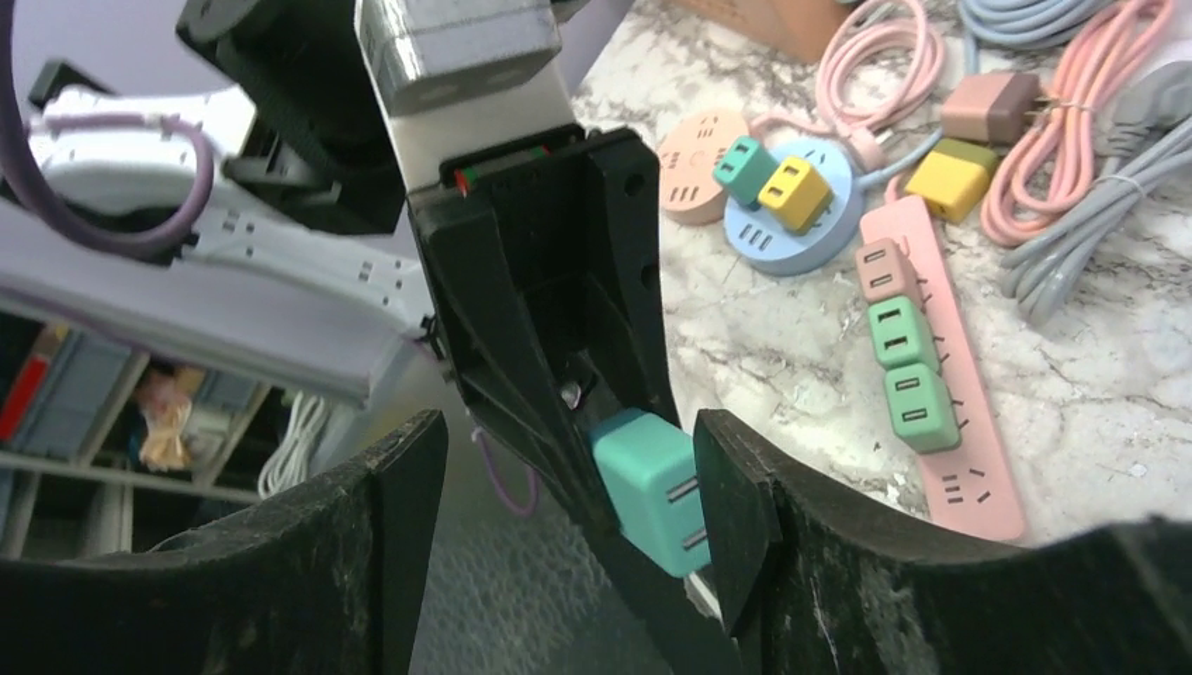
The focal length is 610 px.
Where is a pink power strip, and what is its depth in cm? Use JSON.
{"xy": [974, 505], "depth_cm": 33.4}
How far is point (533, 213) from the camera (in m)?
0.196
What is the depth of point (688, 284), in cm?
56.0
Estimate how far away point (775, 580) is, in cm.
8.7
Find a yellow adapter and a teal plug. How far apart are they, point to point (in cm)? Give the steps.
Yellow adapter: at (949, 182), depth ~ 40.3 cm
Teal plug: at (643, 450), depth ~ 18.8 cm
Offset in the image plane ~ 26.1 cm
Depth offset = 40.3 - 18.8 = 21.5 cm
Distance = sqrt(offset in the image plane**2 + depth offset**2) = sqrt(26.1**2 + 21.5**2) = 33.8 cm
